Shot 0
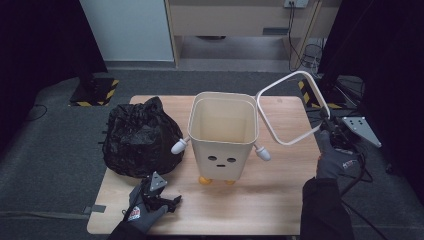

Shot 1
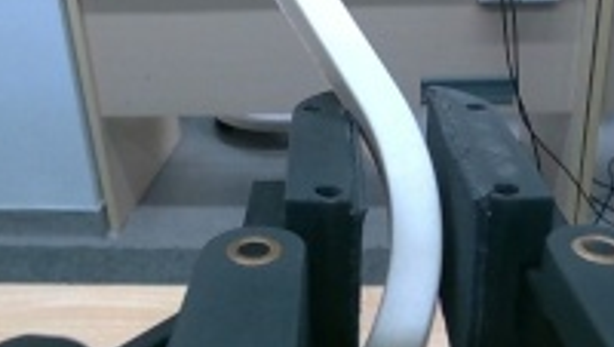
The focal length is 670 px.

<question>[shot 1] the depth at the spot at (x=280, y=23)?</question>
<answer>approx. 4.8 feet</answer>
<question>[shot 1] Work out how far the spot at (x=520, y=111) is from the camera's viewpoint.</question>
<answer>approx. 4.8 feet</answer>
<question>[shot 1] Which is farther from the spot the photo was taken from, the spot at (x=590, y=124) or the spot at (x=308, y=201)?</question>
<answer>the spot at (x=590, y=124)</answer>
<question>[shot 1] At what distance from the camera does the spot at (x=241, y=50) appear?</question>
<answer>approx. 4.9 feet</answer>
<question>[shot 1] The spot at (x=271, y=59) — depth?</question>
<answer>approx. 4.9 feet</answer>
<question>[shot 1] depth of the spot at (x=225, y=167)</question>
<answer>approx. 6.7 feet</answer>
